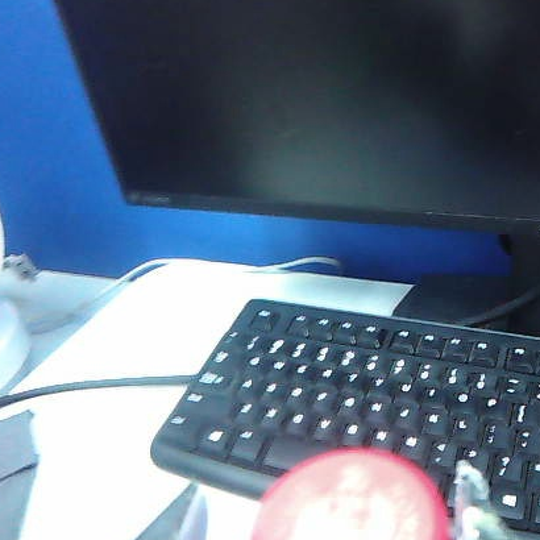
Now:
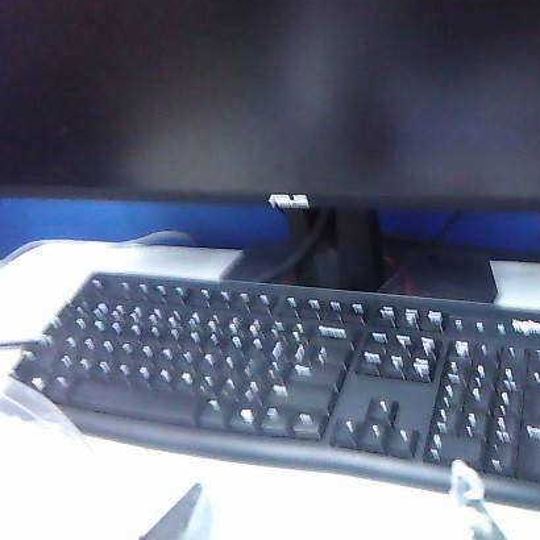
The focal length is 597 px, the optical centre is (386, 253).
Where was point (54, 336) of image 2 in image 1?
[225, 378]
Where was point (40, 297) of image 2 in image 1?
[178, 325]
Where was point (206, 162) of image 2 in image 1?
[472, 178]
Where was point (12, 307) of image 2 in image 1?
[147, 336]
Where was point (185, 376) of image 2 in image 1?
[409, 441]
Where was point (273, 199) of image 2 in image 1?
out of view
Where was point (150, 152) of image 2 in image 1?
[401, 162]
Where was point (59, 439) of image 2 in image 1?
[251, 514]
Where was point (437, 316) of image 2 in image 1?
out of view
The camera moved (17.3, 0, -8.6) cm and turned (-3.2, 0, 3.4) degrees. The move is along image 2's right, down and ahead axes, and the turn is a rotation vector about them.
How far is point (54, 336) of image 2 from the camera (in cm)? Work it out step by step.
Match in image 1: (225, 378)
Lens distortion: small
With the camera's turn undone = (225, 378) rotated by (3.2, 0, -3.4) degrees = (233, 353)
Parallax in x = 233 - 54 = 179 px
Pixels from centre = 233 - 386 = -153 px
Depth = (focal length * move right - pixels from centre * move ahead) / parallax = (597 * 17.3 - (-153) * (-8.6)) / 179 = (10328.1 - 1315.8) / 179 = 9012.3 / 179 = 50.3 cm
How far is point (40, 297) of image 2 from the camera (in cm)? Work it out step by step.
Match in image 1: (178, 325)
Lens distortion: small
With the camera's turn undone = (178, 325) rotated by (3.2, 0, -3.4) degrees = (183, 303)
Parallax in x = 183 - 40 = 143 px
Pixels from centre = 183 - 386 = -203 px
Depth = (focal length * move right - pixels from centre * move ahead) / parallax = (597 * 17.3 - (-203) * (-8.6)) / 143 = (10328.1 - 1745.8) / 143 = 8582.3 / 143 = 60.0 cm
